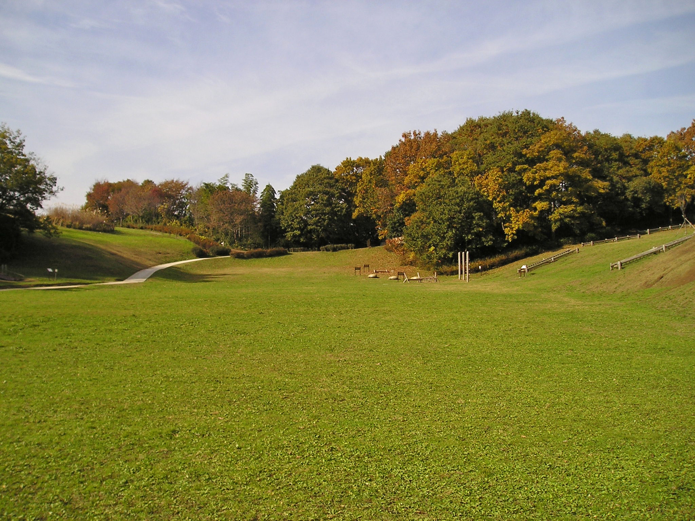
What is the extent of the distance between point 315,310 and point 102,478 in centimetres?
1364

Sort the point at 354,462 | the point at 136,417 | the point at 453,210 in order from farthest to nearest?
the point at 453,210 → the point at 136,417 → the point at 354,462

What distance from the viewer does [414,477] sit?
6043 millimetres

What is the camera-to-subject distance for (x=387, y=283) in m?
36.8

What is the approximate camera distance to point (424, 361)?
39.3 feet

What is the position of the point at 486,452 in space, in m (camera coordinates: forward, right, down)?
(6.80, 2.07, 2.86)

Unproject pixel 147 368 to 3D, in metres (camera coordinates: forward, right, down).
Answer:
(10.86, -4.76, 2.58)

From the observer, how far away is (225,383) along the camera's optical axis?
10.0m

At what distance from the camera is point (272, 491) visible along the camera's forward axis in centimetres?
568

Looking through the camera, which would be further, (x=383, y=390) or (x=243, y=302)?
(x=243, y=302)

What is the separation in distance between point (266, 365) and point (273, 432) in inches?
164

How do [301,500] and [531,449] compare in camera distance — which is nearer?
[301,500]

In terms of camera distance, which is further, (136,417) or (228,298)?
(228,298)

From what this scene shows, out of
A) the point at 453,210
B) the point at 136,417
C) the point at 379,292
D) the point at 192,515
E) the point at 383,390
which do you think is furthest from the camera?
the point at 453,210

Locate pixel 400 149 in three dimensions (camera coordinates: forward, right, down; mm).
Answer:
(58188, 6777, -14139)

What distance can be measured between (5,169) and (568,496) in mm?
40576

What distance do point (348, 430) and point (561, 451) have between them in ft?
10.8

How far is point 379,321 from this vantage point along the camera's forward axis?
17406mm

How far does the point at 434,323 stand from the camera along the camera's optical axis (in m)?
16.9

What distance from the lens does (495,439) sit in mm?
7266

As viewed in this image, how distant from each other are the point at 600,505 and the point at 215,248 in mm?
58127

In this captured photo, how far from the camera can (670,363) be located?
11.5m

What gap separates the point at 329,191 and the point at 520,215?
30.5m
